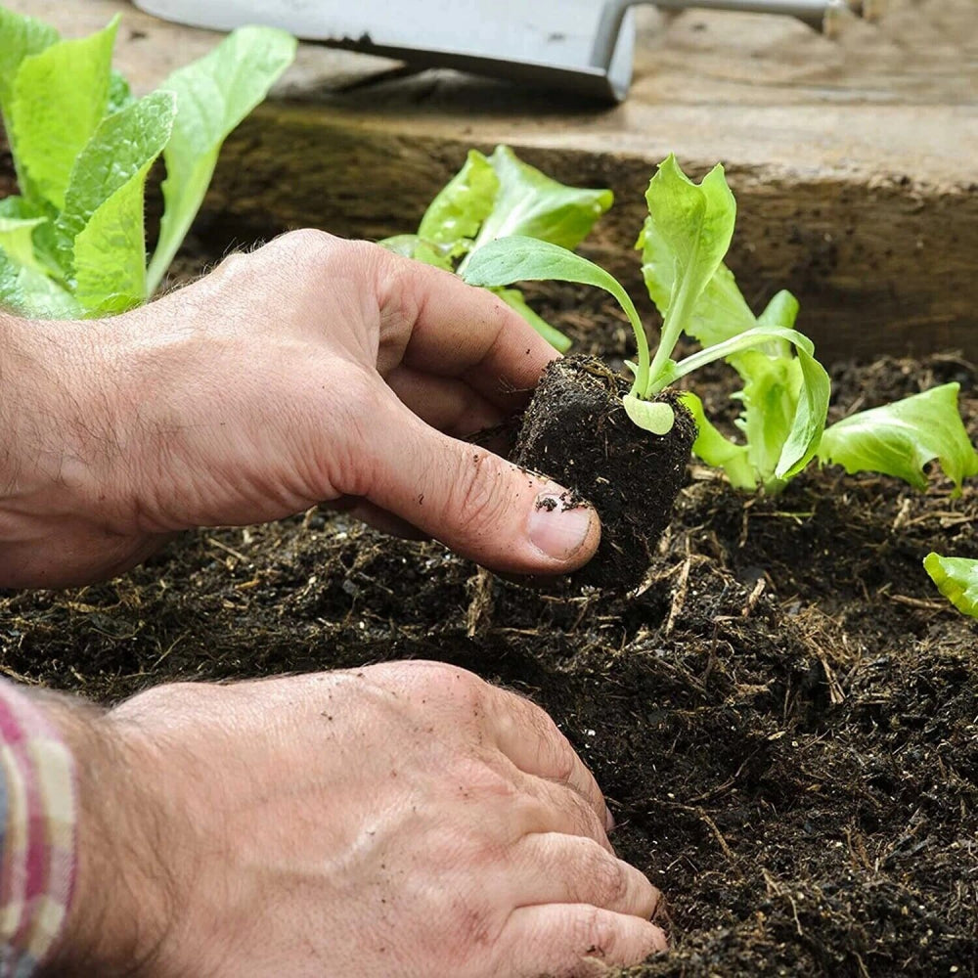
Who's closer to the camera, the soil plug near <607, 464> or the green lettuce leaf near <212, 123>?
the soil plug
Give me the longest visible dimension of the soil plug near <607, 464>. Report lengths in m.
0.054 m
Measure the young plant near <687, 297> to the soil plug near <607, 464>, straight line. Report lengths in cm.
5.1 cm
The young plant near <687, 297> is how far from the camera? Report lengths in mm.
484 mm
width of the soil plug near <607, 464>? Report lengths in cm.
3.7 cm
